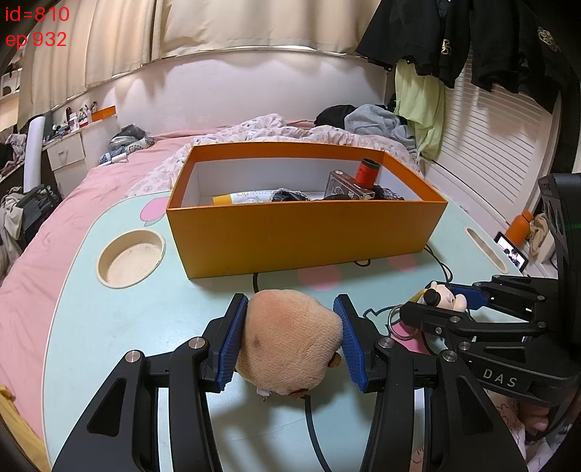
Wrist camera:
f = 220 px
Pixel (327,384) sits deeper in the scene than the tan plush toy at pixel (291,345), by 1.0 in.
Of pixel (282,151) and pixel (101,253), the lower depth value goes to pixel (101,253).
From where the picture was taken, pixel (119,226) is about 8.0 in away.
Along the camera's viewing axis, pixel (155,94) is 39.2 in out.
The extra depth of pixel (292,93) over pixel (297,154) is 36.2 in.
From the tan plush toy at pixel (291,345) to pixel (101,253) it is 8.2 in.
